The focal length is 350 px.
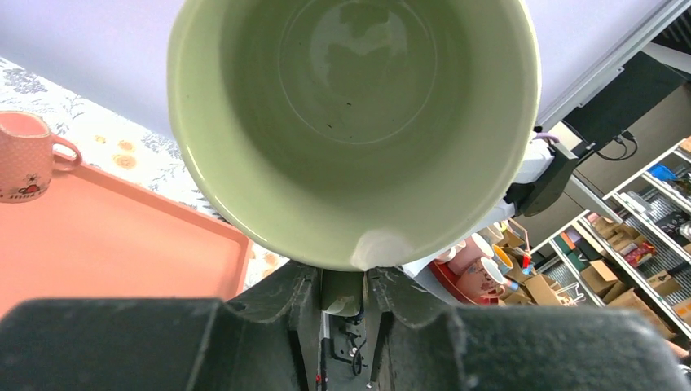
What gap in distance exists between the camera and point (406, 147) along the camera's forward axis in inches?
5.73

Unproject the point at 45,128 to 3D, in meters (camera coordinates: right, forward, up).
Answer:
(-0.335, 0.384, 0.079)

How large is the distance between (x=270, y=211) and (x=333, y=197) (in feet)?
0.091

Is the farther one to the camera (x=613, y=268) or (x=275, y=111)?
(x=613, y=268)

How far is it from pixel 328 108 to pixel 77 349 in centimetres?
13.8

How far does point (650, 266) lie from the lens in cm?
324.9

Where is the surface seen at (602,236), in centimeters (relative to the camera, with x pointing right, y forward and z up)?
(264.4, 358.8, -38.7)

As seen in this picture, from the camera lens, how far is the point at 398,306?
0.075 metres

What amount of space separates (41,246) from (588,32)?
943mm

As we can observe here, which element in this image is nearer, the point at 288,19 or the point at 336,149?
the point at 288,19

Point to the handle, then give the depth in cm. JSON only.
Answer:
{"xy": [378, 247], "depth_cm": 11.8}

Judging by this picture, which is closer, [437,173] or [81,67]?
[437,173]

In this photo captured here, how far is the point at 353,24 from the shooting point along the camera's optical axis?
13.8 cm

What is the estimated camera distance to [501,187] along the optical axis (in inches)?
3.96

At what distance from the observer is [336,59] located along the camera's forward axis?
0.481ft

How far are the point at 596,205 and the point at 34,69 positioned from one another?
1.277 meters

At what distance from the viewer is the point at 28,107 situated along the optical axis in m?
0.519

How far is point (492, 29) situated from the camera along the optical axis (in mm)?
96
